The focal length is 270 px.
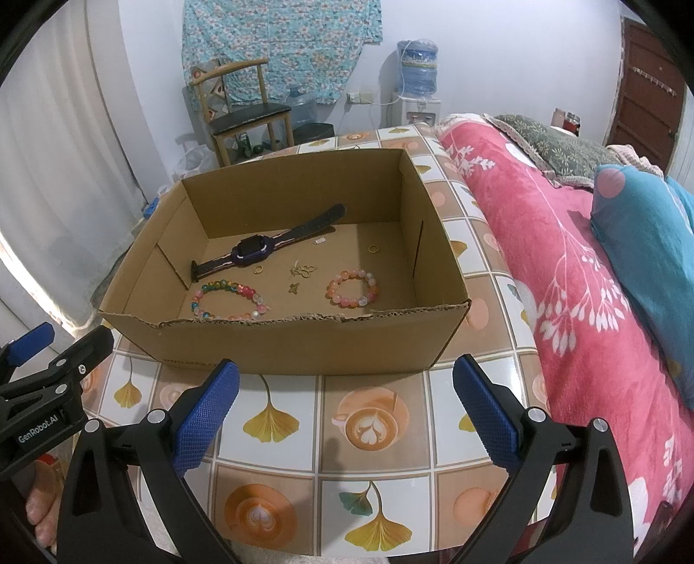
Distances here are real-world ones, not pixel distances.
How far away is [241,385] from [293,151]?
53.4 centimetres

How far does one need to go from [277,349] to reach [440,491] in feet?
0.591

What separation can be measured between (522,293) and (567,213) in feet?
0.683

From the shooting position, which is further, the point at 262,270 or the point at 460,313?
the point at 262,270

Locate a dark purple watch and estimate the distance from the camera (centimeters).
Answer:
(254, 251), 32.2 centimeters

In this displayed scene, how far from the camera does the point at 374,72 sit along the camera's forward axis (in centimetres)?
132.4

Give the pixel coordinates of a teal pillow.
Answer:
[646,243]

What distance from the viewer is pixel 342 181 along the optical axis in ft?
1.018

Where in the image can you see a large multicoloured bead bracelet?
[230,300]

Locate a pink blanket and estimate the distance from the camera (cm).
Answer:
[564, 269], 25.2 cm

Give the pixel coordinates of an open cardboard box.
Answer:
(304, 347)

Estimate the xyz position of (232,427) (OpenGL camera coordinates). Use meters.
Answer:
(-0.104, -0.131, -0.208)

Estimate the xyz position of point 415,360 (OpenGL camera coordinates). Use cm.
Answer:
(6.0, -6.2, -21.2)

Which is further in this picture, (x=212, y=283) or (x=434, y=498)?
(x=212, y=283)

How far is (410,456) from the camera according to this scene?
0.185 meters

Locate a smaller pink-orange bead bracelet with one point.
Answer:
(352, 288)

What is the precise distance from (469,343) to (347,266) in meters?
0.163

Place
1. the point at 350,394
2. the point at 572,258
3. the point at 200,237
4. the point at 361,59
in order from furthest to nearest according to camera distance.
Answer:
the point at 361,59 > the point at 200,237 > the point at 572,258 > the point at 350,394

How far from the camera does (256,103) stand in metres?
1.436

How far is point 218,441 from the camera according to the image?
19.9 centimetres

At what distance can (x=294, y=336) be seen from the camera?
0.168 m

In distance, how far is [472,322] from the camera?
0.817 ft

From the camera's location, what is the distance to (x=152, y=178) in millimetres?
1252
